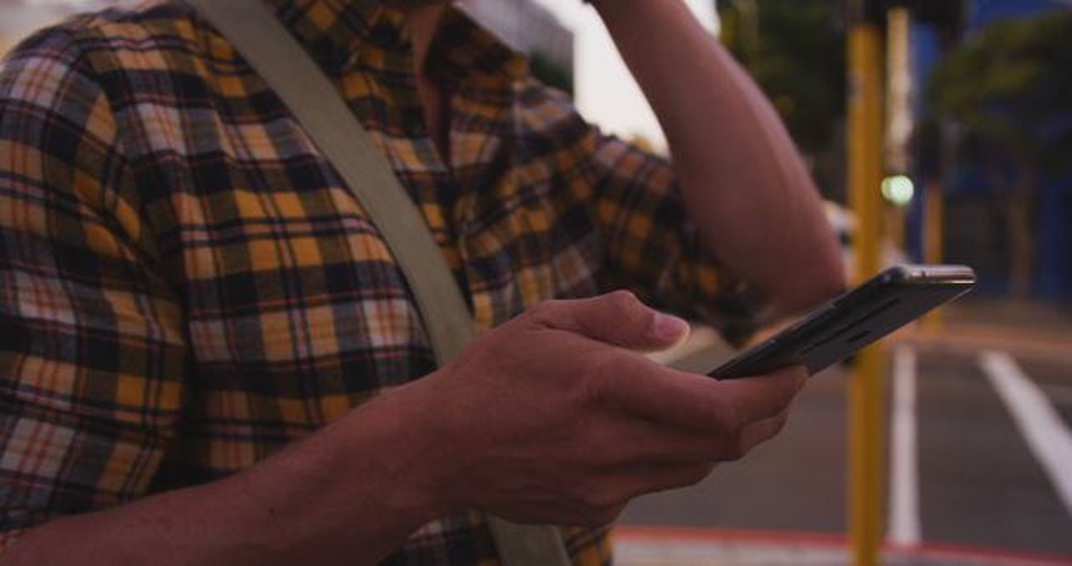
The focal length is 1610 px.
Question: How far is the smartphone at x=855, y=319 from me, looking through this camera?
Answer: 72 cm

